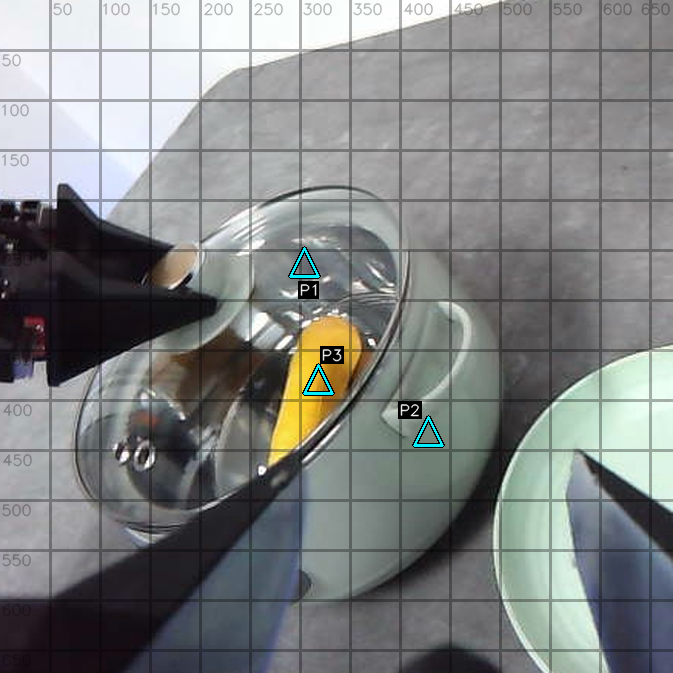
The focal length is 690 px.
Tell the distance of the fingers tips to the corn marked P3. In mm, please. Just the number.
320
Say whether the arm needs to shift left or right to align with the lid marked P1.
left
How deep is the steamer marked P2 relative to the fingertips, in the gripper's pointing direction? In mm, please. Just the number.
207
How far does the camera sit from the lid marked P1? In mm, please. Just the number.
508
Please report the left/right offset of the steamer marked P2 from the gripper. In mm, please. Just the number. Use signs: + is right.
-5
